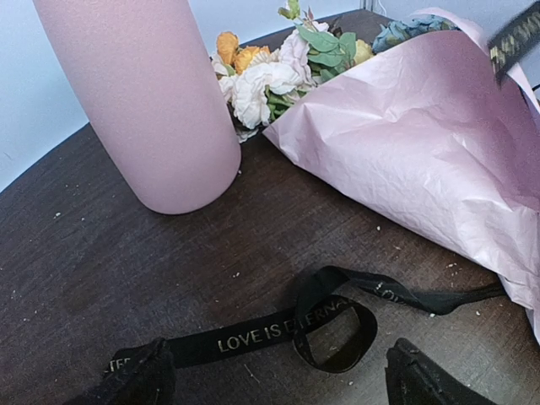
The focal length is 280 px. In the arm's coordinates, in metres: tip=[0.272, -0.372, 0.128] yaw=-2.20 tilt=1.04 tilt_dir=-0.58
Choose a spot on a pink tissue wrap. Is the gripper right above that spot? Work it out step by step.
Pink tissue wrap: at (422, 152)
Going straight down, the gripper lands at: (293, 372)
Offset right in the picture ≈ 0.106 m
Offset up in the picture ≈ 0.141 m
Picture right, in the arm's axes = (cos(yaw), sin(yaw)) = (cos(-2.20), sin(-2.20)) = (-0.589, -0.808)
Picture up, in the arm's axes = (-sin(yaw), cos(yaw)) = (0.808, -0.589)
Move = offset right × picture right + offset up × picture up = 0.106 × (-0.589, -0.808) + 0.141 × (0.808, -0.589) = (0.051, -0.169) m
Target = tip + move = (0.272, -0.372) + (0.051, -0.169) = (0.323, -0.541) m
Length of the move = √(0.051² + (-0.169)²) = 0.177 m
Lined up (within 0.02 m)? 0.177 ≥ 0.02, so no
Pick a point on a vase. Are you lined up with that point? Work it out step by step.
Vase: at (143, 93)
Going straight down, the gripper lands at: (293, 372)
Offset right in the picture ≈ -0.088 m
Offset up in the picture ≈ 0.144 m
Picture right, in the arm's axes = (cos(yaw), sin(yaw)) = (cos(-2.20), sin(-2.20)) = (-0.589, -0.808)
Picture up, in the arm's axes = (-sin(yaw), cos(yaw)) = (0.808, -0.589)
Move = offset right × picture right + offset up × picture up = -0.088 × (-0.589, -0.808) + 0.144 × (0.808, -0.589) = (0.168, -0.014) m
Target = tip + move = (0.272, -0.372) + (0.168, -0.014) = (0.440, -0.386) m
Length of the move = √(0.168² + (-0.014)²) = 0.169 m
Lined up (within 0.02 m)? 0.169 ≥ 0.02, so no
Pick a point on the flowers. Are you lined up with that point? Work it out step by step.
Flowers: at (253, 80)
Going straight down, the gripper lands at: (293, 372)
Offset right in the picture ≈ -0.029 m
Offset up in the picture ≈ 0.241 m
Picture right, in the arm's axes = (cos(yaw), sin(yaw)) = (cos(-2.20), sin(-2.20)) = (-0.589, -0.808)
Picture up, in the arm's axes = (-sin(yaw), cos(yaw)) = (0.808, -0.589)
Move = offset right × picture right + offset up × picture up = -0.029 × (-0.589, -0.808) + 0.241 × (0.808, -0.589) = (0.212, -0.119) m
Target = tip + move = (0.272, -0.372) + (0.212, -0.119) = (0.484, -0.491) m
Length of the move = √(0.212² + (-0.119)²) = 0.243 m
Lined up (within 0.02 m)? 0.243 ≥ 0.02, so no
